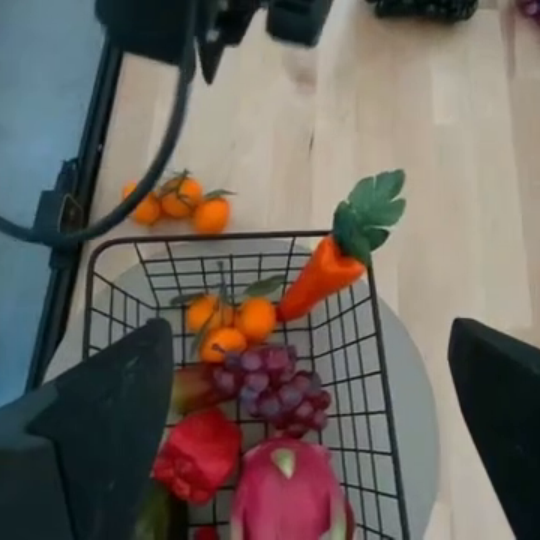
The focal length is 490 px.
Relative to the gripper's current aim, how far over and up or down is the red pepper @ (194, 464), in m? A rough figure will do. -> Left: 0.06 metres, down: 0.22 metres
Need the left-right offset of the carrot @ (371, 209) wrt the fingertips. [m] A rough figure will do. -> Right: 0.07 metres
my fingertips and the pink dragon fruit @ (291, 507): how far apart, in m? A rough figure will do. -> Approx. 0.28 metres
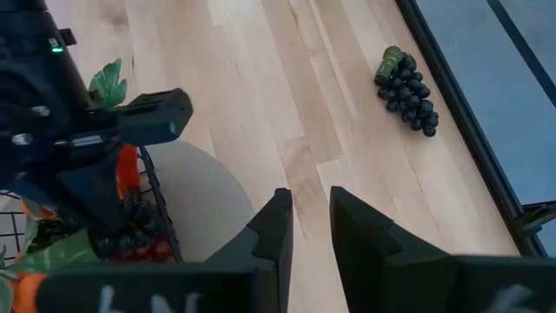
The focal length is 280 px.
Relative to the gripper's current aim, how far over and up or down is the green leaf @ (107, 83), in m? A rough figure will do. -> Left: 0.17 metres, up: 0.03 metres
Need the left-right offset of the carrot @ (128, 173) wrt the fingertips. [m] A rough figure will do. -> Left: 0.19 metres
